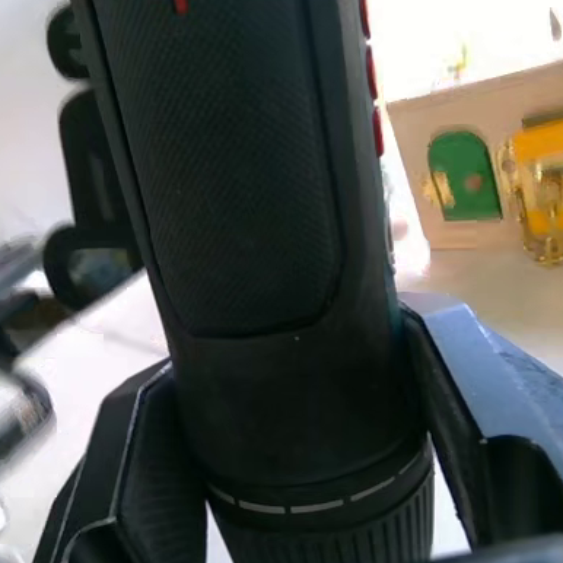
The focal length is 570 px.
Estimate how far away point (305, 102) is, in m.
0.062
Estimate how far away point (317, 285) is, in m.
0.068
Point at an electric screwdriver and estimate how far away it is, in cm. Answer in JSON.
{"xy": [235, 89], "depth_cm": 6.1}
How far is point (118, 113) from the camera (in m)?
0.067
